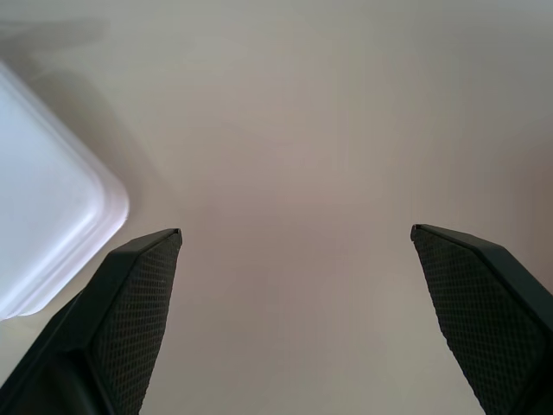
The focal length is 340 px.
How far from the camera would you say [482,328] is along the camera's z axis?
6.9cm

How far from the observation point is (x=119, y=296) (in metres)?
0.06

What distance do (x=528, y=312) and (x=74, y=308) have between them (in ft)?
0.26

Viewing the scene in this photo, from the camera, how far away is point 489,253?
0.230 feet

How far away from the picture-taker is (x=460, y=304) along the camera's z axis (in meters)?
0.08

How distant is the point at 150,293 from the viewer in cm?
7.6

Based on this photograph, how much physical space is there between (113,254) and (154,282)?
1.2 cm

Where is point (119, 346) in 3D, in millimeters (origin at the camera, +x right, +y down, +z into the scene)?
(-28, 25, 62)

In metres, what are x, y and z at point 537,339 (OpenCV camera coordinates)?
(0.044, 0.022, 0.056)

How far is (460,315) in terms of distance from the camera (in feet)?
0.25

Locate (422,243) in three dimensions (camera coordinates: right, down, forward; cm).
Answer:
(4.2, 1.0, 9.6)

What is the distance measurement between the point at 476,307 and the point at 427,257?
2.4 centimetres

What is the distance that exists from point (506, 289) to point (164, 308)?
7.5 cm

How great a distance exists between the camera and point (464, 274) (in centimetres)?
7.5

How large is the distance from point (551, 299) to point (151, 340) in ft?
0.26

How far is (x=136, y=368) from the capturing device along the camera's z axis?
6.7 centimetres

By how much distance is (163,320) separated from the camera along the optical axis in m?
0.09
